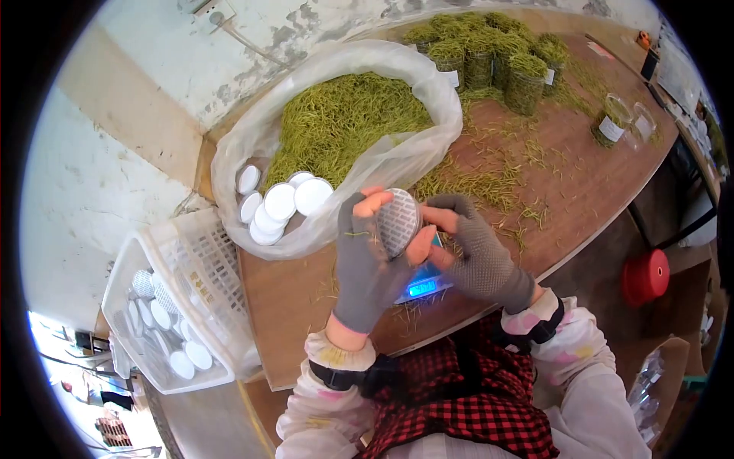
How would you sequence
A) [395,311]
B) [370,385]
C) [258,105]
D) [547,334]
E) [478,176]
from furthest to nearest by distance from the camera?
[258,105] > [478,176] > [395,311] > [370,385] > [547,334]

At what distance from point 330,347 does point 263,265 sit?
320 millimetres

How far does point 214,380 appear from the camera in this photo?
352mm

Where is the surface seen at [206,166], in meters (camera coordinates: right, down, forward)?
(-0.485, -0.193, 0.508)

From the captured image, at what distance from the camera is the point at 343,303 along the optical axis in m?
0.252

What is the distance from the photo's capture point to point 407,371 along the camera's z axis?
388mm

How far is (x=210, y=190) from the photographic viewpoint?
1.619 ft

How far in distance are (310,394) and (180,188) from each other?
21.78 inches

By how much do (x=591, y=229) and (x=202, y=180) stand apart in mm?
910

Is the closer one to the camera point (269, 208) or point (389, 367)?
point (389, 367)

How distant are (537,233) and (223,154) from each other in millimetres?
743

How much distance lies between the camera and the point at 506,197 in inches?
15.29

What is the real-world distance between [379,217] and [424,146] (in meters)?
0.207

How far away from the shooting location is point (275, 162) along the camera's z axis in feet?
1.796

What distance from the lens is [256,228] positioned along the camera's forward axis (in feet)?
1.548

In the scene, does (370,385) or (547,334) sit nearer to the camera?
(547,334)

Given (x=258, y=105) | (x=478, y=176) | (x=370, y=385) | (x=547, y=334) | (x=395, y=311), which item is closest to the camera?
(x=547, y=334)

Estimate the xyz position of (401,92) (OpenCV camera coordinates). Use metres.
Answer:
(0.055, -0.350, 0.499)

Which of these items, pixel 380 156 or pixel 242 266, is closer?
pixel 380 156

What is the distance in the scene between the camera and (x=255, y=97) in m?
0.551

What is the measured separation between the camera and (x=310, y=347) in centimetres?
25.0

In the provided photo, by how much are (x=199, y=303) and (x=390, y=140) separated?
499mm

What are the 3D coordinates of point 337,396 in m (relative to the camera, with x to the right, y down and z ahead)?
(-0.054, 0.205, 0.244)
